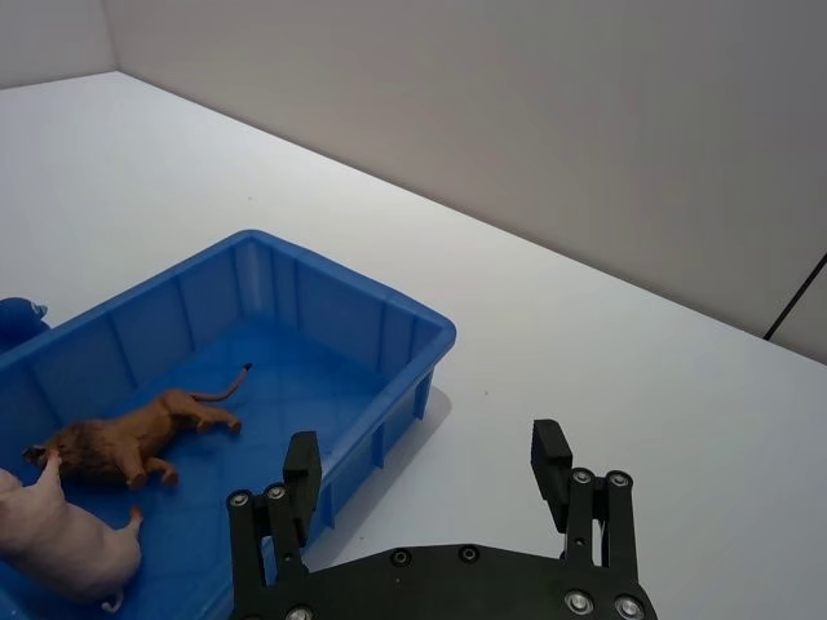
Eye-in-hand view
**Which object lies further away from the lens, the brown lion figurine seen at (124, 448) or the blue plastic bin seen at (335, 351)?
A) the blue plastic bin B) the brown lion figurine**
A) the blue plastic bin

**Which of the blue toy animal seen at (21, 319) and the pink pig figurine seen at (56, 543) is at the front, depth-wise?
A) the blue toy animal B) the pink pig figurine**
B) the pink pig figurine

